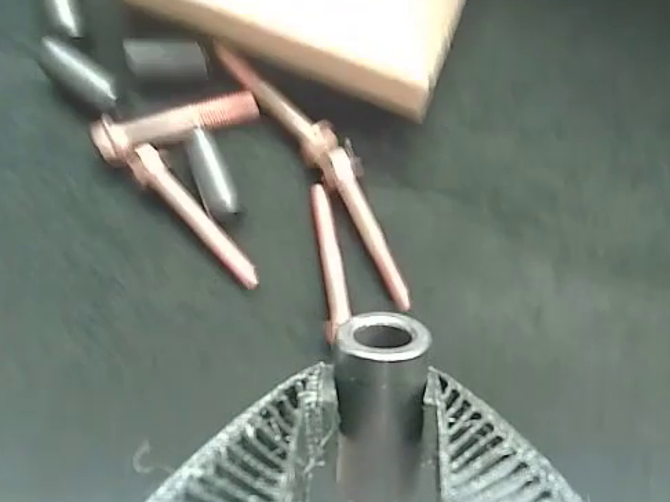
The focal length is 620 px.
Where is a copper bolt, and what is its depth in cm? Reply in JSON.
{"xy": [166, 127], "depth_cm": 29.4}
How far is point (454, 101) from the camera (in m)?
0.315
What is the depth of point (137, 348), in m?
0.296
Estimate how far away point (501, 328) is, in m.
0.308
